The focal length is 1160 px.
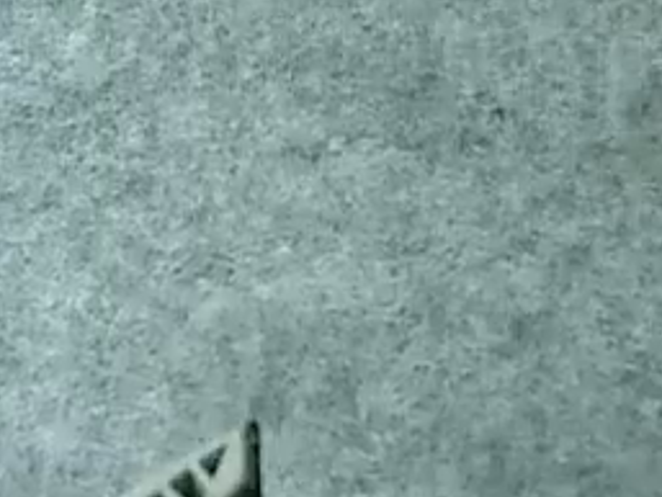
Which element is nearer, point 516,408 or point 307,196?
point 516,408

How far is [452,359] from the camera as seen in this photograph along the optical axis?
160 millimetres

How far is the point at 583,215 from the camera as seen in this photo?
0.541 ft

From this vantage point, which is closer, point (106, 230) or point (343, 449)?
point (343, 449)

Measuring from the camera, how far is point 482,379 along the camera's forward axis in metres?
0.16

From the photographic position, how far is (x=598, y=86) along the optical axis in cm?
17.3

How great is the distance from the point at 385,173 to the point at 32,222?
0.189ft

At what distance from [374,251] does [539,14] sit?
4.7 centimetres

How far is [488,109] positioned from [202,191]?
0.05m

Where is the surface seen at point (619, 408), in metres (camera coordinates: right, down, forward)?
(0.038, 0.021, 0.151)

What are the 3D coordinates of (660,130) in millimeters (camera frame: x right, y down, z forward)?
(48, -17, 167)

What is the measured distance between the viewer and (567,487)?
0.488 feet

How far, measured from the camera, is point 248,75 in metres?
0.19

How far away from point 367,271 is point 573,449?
0.04m

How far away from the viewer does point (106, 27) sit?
0.664 feet

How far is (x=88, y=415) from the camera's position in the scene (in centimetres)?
17.1

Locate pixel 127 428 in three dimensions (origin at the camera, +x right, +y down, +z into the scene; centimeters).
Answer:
(-2.9, 2.6, 16.8)

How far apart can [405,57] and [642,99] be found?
0.04m

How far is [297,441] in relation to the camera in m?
0.16

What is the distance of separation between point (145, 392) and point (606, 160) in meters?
0.07
